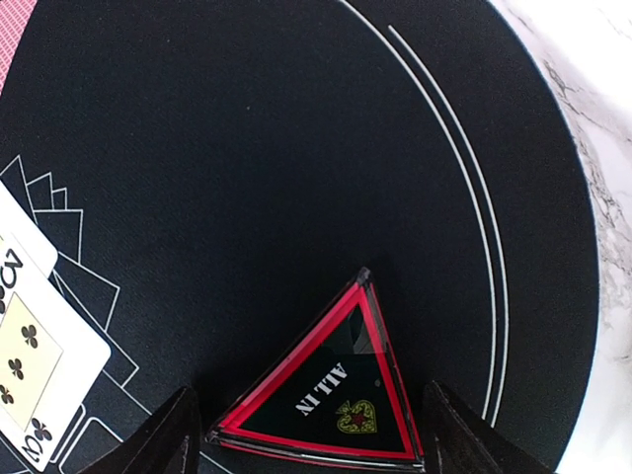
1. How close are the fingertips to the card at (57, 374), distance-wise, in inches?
3.6
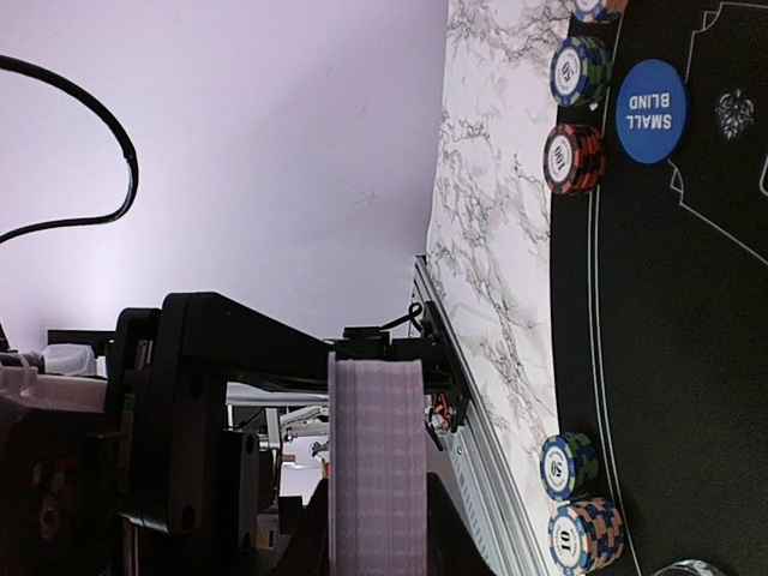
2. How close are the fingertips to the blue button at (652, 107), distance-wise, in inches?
7.3
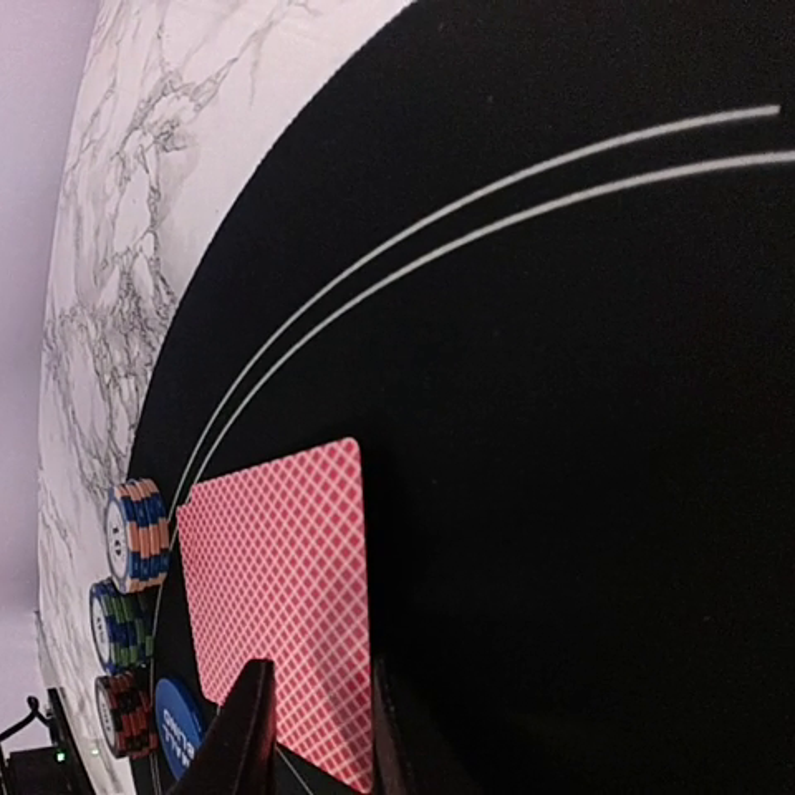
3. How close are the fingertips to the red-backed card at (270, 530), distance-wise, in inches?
1.5
